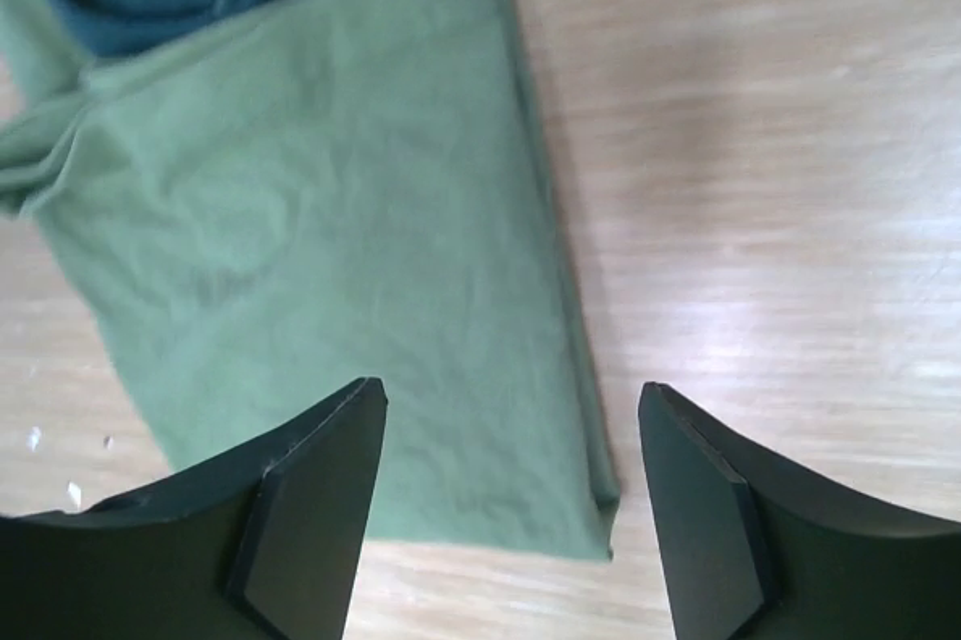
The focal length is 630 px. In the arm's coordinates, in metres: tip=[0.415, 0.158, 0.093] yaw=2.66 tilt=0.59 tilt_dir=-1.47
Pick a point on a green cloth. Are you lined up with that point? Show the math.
Green cloth: pixel (293, 202)
Going straight down, the gripper lands at: (590, 287)
Error right in the picture: about -0.116 m
Error up in the picture: about 0.022 m
Picture right, in the arm's axes = (cos(yaw), sin(yaw)) = (cos(2.66), sin(2.66)) = (-0.886, 0.463)
Picture up, in the arm's axes = (-sin(yaw), cos(yaw)) = (-0.463, -0.886)
Move = error right * picture right + error up * picture up = -0.116 * (-0.886, 0.463) + 0.022 * (-0.463, -0.886) = (0.093, -0.073) m
New position = tip + move = (0.415, 0.158) + (0.093, -0.073) = (0.508, 0.085) m
Length of the move = sqrt(0.093^2 + (-0.073)^2) = 0.118 m
Lined up (within 0.02 m)? 0.118 >= 0.02, so no
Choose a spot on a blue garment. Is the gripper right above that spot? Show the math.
Blue garment: pixel (120, 10)
Going straight down, the gripper lands at: (590, 287)
Error right in the picture: about -0.176 m
Error up in the picture: about 0.089 m
Picture right, in the arm's axes = (cos(yaw), sin(yaw)) = (cos(2.66), sin(2.66)) = (-0.886, 0.463)
Picture up, in the arm's axes = (-sin(yaw), cos(yaw)) = (-0.463, -0.886)
Move = error right * picture right + error up * picture up = -0.176 * (-0.886, 0.463) + 0.089 * (-0.463, -0.886) = (0.115, -0.160) m
New position = tip + move = (0.415, 0.158) + (0.115, -0.160) = (0.530, -0.002) m
Length of the move = sqrt(0.115^2 + (-0.160)^2) = 0.197 m
Lined up (within 0.02 m)? 0.197 >= 0.02, so no
